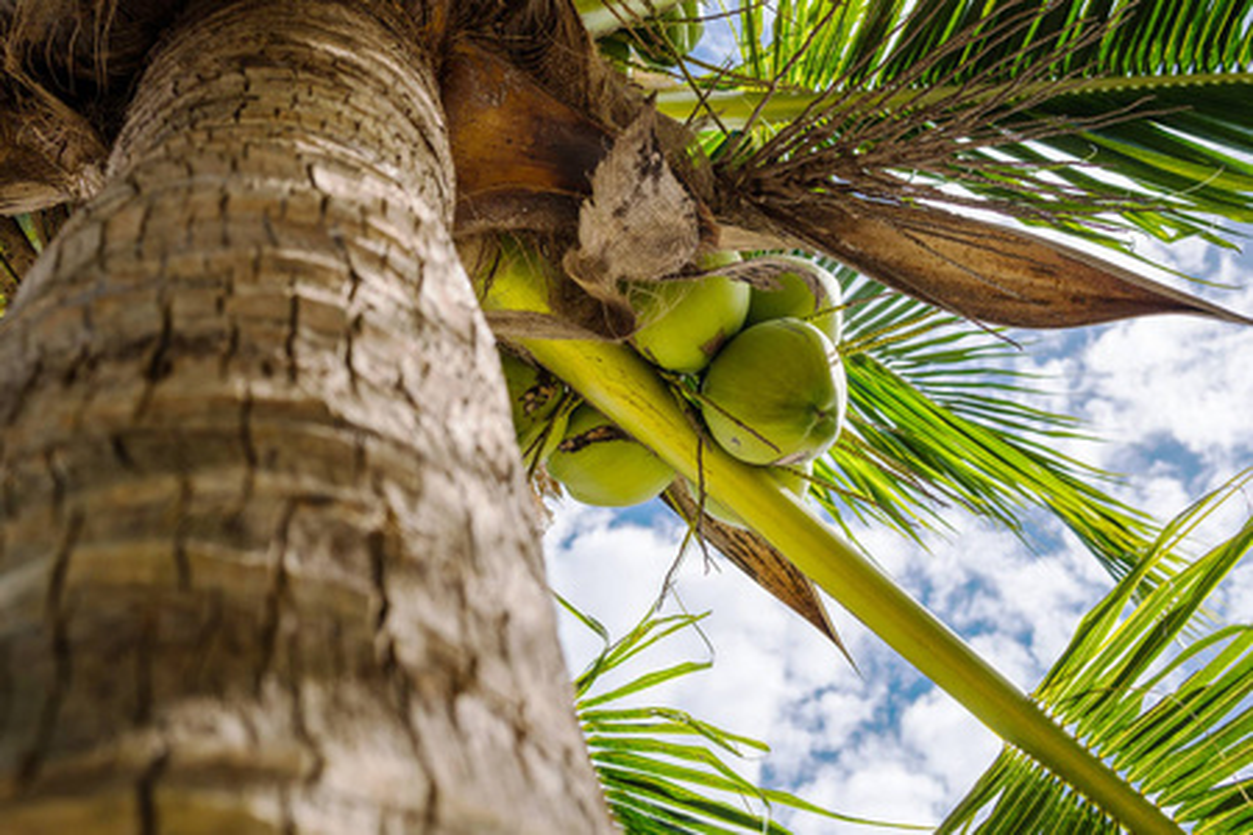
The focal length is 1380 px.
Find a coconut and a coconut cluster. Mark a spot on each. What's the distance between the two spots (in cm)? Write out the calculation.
Coconut: at (775, 393), depth ~ 190.2 cm
Coconut cluster: at (725, 377), depth ~ 194.5 cm
Offset across the image ~ 7.0 cm
Depth offset = 194.5 - 190.2 = 4.3 cm
Distance = sqrt(offset across the image**2 + depth offset**2) = sqrt(7.0**2 + 4.3**2) = 8.2 cm
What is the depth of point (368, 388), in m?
0.98
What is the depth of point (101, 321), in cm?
98.8
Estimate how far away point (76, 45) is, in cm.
160.6
